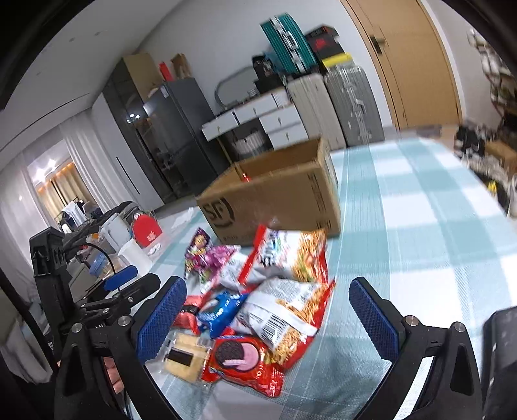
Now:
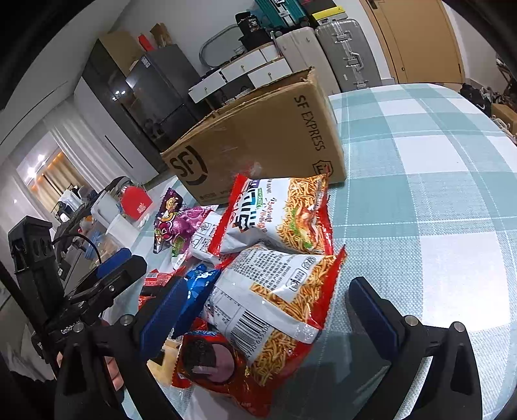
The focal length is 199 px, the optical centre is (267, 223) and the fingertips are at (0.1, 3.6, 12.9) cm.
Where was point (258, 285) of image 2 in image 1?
[280, 299]
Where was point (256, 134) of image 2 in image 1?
[277, 197]
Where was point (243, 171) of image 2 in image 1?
[263, 222]
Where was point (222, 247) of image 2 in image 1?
[248, 278]
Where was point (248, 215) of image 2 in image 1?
[270, 256]
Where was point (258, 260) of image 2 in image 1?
[278, 285]
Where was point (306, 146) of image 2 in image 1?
[312, 208]
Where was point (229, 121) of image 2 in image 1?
[258, 185]
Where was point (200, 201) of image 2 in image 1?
[222, 241]
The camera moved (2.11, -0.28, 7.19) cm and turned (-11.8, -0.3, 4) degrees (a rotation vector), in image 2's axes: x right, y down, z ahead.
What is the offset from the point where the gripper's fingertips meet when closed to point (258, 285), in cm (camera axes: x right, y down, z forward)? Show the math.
Same point in image 1: (280, 299)
Lens distortion: too large to triangulate
Estimated depth ≈ 10.1 cm
Right of the camera ≈ -0.5 cm
Down from the camera ≈ 3.3 cm
From the fingertips = (right, down, depth) - fingertips = (-0.5, 3.3, 10.1) - (0.1, 3.6, 12.9) = (-0.6, -0.3, -2.8) cm
Is that point where the fingertips would close? maybe
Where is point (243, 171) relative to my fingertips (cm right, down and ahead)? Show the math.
Same point in image 1: (263, 222)
Lens distortion: too large to triangulate
Estimated depth ≈ 21.9 cm
Right of the camera ≈ -2.7 cm
Down from the camera ≈ -5.9 cm
From the fingertips = (right, down, depth) - fingertips = (-2.7, -5.9, 21.9) - (0.1, 3.6, 12.9) = (-2.8, -9.5, 9.0) cm
Is that point where the fingertips would close? no
